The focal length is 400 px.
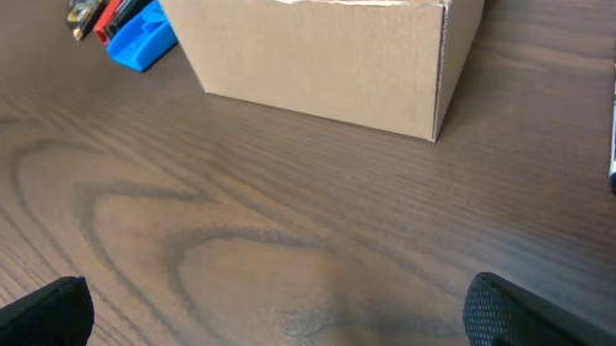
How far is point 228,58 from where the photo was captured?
0.924ft

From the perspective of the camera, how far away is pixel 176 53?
382 mm

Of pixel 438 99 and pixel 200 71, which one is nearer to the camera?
pixel 438 99

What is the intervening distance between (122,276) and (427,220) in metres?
0.190

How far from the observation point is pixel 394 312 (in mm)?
207

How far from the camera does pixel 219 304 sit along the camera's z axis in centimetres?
22.4

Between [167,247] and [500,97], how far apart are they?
0.793ft

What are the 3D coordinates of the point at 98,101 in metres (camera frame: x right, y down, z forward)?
(-0.199, -0.068, 0.360)

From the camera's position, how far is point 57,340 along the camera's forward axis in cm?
8.0

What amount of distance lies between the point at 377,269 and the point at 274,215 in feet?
0.233

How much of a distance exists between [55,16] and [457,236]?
1.796ft

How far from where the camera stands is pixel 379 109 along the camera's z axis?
0.260 metres

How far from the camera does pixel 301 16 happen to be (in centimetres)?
22.1

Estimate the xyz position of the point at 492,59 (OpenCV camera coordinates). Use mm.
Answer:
(134, -83, 298)

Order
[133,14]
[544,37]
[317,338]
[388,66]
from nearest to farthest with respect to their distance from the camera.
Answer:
1. [317,338]
2. [388,66]
3. [544,37]
4. [133,14]

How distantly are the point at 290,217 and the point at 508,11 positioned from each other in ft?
0.800

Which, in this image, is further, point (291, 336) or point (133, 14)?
point (133, 14)

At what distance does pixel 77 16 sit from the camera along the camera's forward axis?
44.8 cm

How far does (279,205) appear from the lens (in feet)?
0.841

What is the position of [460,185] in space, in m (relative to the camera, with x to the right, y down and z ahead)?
(0.089, 0.007, 0.242)

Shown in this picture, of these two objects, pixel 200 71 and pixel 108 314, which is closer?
pixel 108 314

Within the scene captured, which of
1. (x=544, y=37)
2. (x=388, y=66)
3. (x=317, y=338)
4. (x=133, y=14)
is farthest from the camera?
(x=133, y=14)
